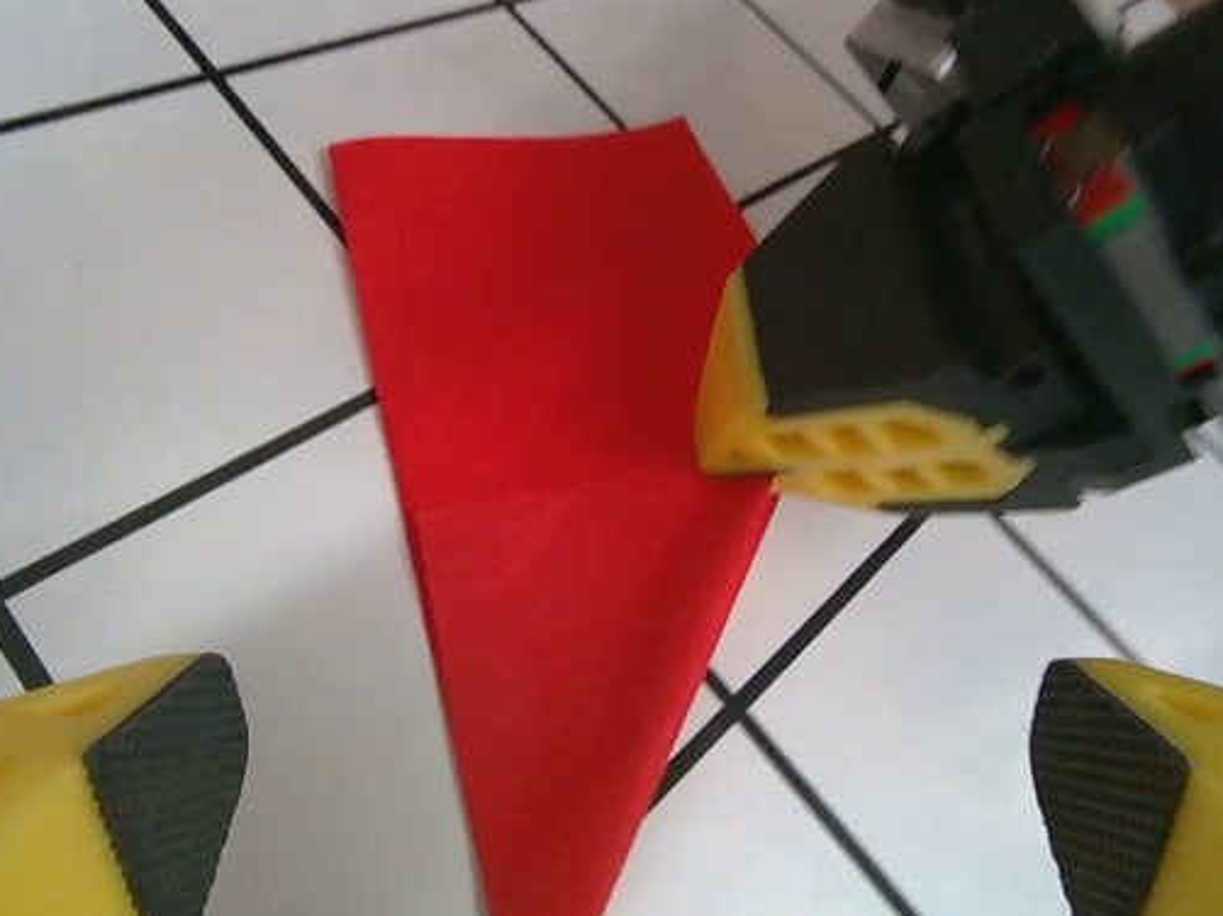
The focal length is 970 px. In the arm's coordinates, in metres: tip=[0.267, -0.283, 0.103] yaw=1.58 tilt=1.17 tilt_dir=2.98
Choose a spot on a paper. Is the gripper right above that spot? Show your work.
Paper: pixel (544, 493)
Where the gripper would land: (430, 876)
Offset right in the picture: about 0.015 m
Offset up in the picture: about 0.076 m
Picture right, in the arm's axes = (cos(yaw), sin(yaw)) = (cos(1.58), sin(1.58)) = (-0.009, 1.000)
Picture up, in the arm's axes = (-sin(yaw), cos(yaw)) = (-1.000, -0.009)
Move = offset right * picture right + offset up * picture up = 0.015 * (-0.009, 1.000) + 0.076 * (-1.000, -0.009) = (-0.076, 0.014) m
Target = tip + move = (0.267, -0.283) + (-0.076, 0.014) = (0.191, -0.269) m
Length of the move = sqrt((-0.076)^2 + 0.014^2) = 0.077 m
Lined up (within 0.02 m)? 0.077 >= 0.02, so no
